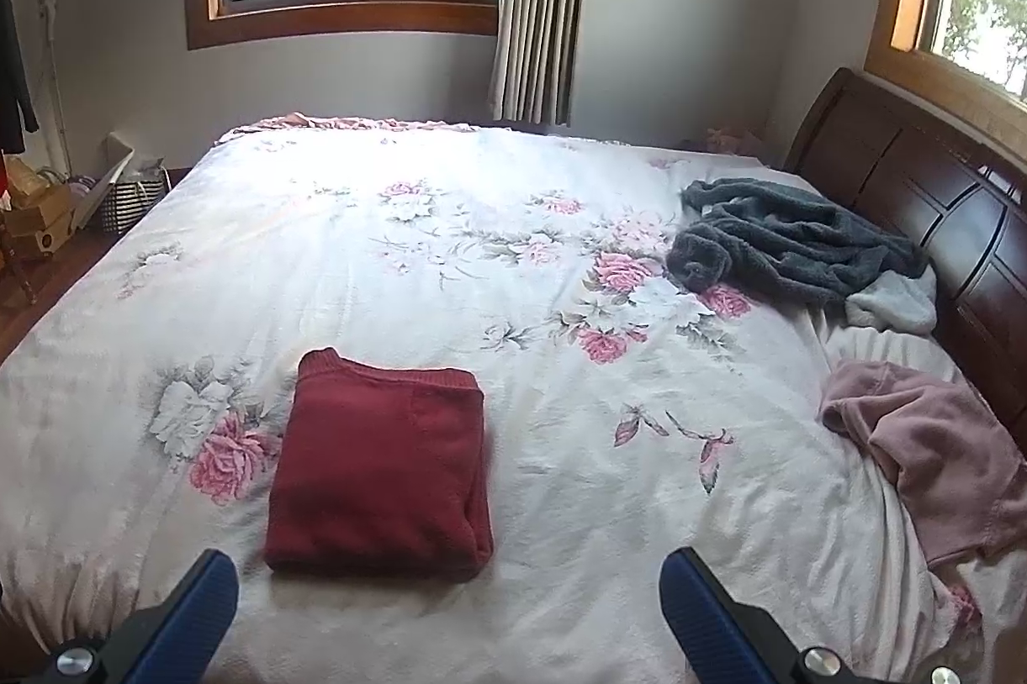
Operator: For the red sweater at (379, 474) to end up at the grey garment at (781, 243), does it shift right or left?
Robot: right
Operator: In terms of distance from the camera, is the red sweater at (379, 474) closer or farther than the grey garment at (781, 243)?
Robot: closer
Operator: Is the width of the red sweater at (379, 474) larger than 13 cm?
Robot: yes
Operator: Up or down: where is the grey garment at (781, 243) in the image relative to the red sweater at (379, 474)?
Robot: up
